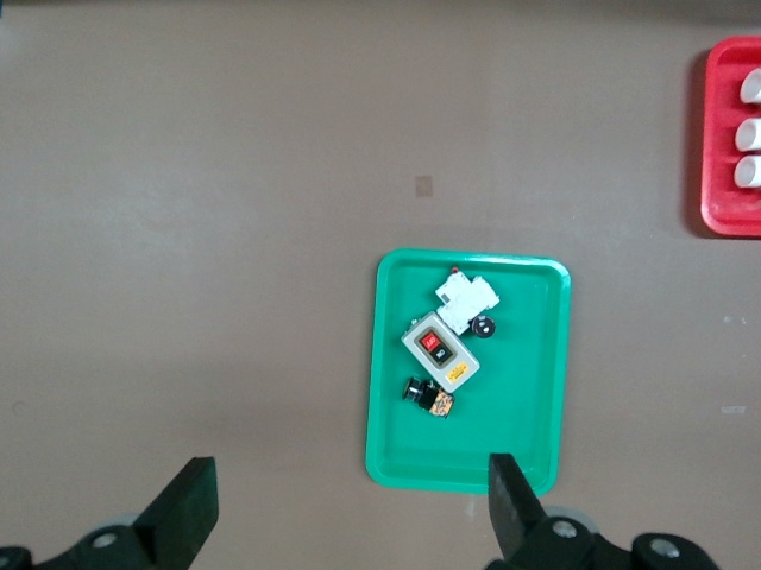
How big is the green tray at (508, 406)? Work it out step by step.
Real size ≈ 32.8 cm
Edges: (459, 491), (476, 253)
Size in the image = √((476 − 459)² + (491 − 253)²) = 239 px
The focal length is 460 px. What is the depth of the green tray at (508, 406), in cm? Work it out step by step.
Depth = focal length × real size / size in the image = 460 × 32.8 / 239 = 63.1 cm
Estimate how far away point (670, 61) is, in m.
0.635
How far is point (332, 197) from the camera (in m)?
0.654
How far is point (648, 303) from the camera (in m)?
0.644
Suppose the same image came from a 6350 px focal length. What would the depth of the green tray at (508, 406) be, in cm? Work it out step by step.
Depth = focal length × real size / size in the image = 6350 × 32.8 / 239 = 871.5 cm
